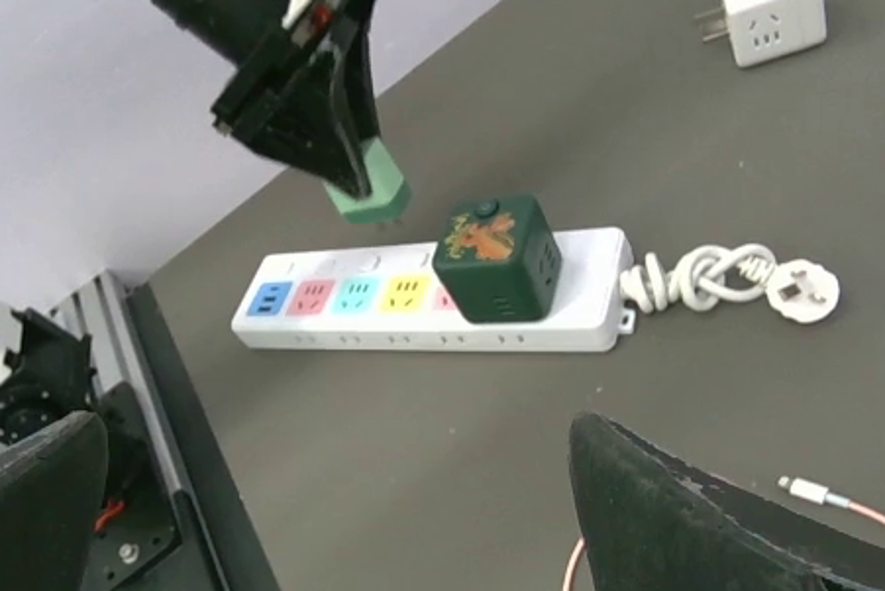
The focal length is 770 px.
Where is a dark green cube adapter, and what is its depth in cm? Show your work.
Pixel: (499, 260)
Edges: (493, 198), (499, 321)
Size in pixels = sqrt((499 - 493)^2 + (321 - 198)^2) = 123 px
Real size: about 7.5 cm
Depth = focal length * real size / size in pixels = 770 * 7.5 / 123 = 47.0 cm
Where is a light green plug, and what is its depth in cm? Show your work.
Pixel: (385, 205)
Edges: (345, 217), (398, 165)
Size in pixels = sqrt((398 - 345)^2 + (217 - 165)^2) = 74 px
Real size: about 4.5 cm
Depth = focal length * real size / size in pixels = 770 * 4.5 / 74 = 46.8 cm
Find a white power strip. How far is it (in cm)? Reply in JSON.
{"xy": [338, 299], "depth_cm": 57.0}
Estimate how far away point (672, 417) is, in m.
0.42
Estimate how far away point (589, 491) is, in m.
0.14
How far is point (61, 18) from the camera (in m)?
0.70
